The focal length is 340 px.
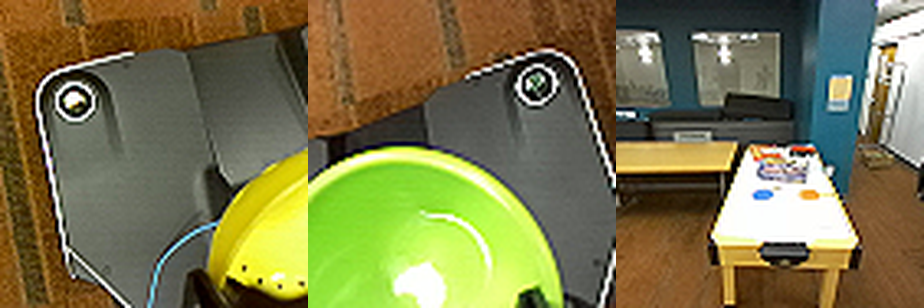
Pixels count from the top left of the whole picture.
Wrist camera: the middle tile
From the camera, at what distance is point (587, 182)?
391 millimetres

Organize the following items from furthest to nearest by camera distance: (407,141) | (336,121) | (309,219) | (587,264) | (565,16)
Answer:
(336,121) → (565,16) → (407,141) → (587,264) → (309,219)

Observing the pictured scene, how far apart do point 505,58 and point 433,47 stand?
185 millimetres

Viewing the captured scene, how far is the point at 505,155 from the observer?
43.6 centimetres

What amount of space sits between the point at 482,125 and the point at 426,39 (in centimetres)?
46.0

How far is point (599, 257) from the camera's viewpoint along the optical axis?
37.3 cm

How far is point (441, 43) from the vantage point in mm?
813

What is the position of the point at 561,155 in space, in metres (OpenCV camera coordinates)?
(0.122, 0.002, 0.405)

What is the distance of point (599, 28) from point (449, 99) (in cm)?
38.7

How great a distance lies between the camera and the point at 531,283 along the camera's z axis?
165 millimetres

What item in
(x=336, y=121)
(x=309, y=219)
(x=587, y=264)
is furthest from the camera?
(x=336, y=121)

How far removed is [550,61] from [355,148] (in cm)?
35.7

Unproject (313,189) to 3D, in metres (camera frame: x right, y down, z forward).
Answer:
(-0.067, 0.016, 0.163)

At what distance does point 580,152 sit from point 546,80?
100 mm

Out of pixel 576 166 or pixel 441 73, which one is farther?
pixel 441 73

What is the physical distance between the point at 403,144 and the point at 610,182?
30.7cm

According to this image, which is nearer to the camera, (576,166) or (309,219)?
(309,219)

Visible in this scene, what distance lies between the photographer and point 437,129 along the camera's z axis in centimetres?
48.8

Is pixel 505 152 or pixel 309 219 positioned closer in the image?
pixel 309 219

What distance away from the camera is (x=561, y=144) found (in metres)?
0.407

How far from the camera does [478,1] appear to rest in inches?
30.78

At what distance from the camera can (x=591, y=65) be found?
663 mm

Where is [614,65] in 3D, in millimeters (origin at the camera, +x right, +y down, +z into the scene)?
(301, -176, 646)
